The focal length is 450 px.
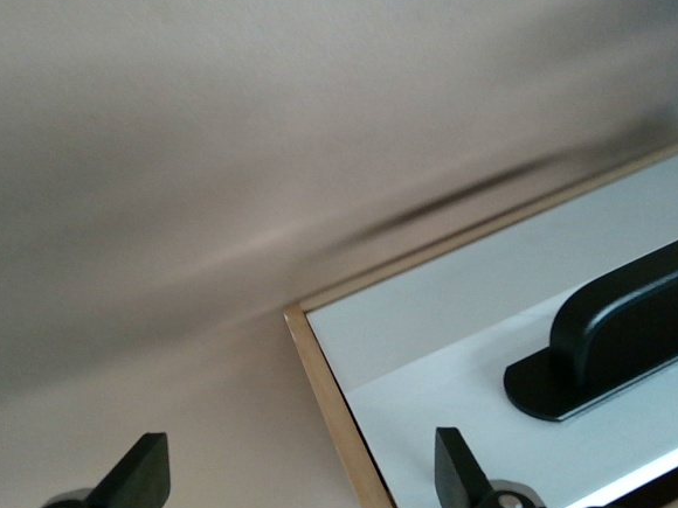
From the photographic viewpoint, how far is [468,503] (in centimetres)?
11.3

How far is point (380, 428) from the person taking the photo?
8.22 inches

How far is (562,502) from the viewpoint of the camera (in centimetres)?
16.3

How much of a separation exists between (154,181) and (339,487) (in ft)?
1.031

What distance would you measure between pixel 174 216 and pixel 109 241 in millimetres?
38

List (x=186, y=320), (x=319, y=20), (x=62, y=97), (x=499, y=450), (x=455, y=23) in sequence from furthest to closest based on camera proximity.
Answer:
(x=186, y=320)
(x=455, y=23)
(x=319, y=20)
(x=62, y=97)
(x=499, y=450)

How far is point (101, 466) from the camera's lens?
1.014ft

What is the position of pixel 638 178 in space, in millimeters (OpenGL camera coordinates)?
(216, 55, -328)

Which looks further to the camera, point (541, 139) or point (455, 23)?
point (541, 139)

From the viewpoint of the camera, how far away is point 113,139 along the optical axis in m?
0.228

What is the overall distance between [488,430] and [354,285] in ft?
0.465

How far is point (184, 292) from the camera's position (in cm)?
27.5

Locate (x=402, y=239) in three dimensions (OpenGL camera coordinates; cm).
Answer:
(4.3, 0.9, -31.1)

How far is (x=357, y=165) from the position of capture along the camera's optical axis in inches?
10.89

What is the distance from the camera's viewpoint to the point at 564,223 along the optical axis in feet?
1.005

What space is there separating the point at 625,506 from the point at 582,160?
24.7 cm

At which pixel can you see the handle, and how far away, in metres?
(622, 334), 0.204 metres

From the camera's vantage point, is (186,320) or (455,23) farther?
(186,320)
